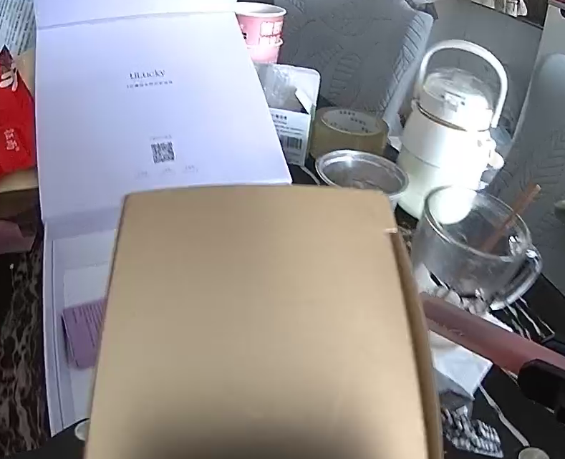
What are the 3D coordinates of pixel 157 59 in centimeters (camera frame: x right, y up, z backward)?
(-12.1, 17.0, -40.2)

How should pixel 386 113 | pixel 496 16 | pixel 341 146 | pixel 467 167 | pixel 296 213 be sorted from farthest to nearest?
pixel 496 16, pixel 386 113, pixel 341 146, pixel 467 167, pixel 296 213

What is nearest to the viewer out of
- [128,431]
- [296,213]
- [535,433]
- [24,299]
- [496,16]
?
[128,431]

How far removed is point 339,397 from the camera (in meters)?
0.07

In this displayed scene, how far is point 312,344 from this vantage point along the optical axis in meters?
0.08

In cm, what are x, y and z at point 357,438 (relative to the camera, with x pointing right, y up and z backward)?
(1.3, -3.3, -6.4)

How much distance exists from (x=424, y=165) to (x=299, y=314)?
38.8 cm

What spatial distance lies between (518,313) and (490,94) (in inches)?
8.56

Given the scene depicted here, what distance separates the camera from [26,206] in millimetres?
348

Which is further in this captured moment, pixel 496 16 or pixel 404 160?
pixel 496 16

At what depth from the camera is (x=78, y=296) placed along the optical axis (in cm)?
33.0

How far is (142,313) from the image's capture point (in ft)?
0.25

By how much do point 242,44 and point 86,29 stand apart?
16.8cm

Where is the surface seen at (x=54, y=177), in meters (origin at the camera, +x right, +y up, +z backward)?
(-0.190, 0.044, -0.331)

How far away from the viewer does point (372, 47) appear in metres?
0.71

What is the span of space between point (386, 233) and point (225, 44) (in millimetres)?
400

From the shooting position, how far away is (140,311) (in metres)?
0.08

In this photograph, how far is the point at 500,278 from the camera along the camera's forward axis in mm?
277

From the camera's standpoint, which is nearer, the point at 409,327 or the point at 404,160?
the point at 409,327

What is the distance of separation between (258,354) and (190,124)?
0.34 m

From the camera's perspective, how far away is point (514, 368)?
0.16m

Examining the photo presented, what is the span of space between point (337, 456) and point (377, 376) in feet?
0.05

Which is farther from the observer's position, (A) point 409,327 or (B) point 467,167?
(B) point 467,167
